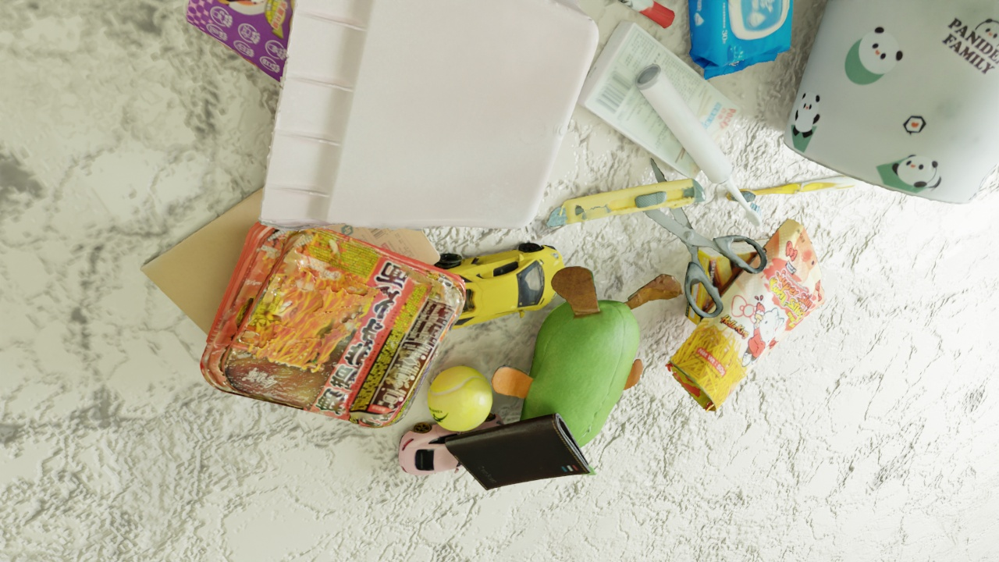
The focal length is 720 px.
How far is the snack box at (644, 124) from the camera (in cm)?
68.4
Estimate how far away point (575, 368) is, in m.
0.699
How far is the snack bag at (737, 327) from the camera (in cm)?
78.7
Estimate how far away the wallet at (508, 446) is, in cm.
72.8
